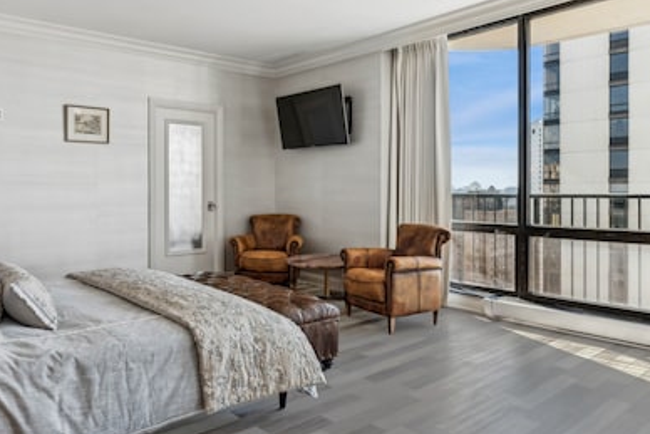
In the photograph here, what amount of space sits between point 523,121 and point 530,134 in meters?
0.13

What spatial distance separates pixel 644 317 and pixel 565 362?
100 cm

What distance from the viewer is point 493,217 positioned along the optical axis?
5140mm

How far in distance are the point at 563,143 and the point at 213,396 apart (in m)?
3.72

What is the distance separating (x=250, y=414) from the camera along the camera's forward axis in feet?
9.07

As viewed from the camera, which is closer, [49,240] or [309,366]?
[309,366]

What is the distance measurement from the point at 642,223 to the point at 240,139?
4.34m

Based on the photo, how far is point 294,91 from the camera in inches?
262

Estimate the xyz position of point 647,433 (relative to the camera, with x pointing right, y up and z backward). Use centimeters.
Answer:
(154, -103, -269)

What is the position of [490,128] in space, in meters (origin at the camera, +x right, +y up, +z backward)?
(1.57, 0.86, -5.15)

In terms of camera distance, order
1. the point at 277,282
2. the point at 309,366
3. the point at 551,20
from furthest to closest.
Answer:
the point at 277,282 > the point at 551,20 > the point at 309,366

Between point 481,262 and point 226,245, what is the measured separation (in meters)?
2.98

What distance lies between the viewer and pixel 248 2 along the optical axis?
4410 millimetres

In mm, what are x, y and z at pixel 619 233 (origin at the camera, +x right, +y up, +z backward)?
(2304, -124, -4336)

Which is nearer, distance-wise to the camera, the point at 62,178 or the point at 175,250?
the point at 62,178

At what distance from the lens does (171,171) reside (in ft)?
19.5

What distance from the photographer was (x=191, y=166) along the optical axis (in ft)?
20.2

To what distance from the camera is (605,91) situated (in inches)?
175

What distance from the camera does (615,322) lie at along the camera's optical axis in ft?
13.8

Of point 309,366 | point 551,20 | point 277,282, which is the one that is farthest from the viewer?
point 277,282

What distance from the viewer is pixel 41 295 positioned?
248 cm

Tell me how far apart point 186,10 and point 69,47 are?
55.9 inches

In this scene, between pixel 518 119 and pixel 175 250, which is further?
pixel 175 250
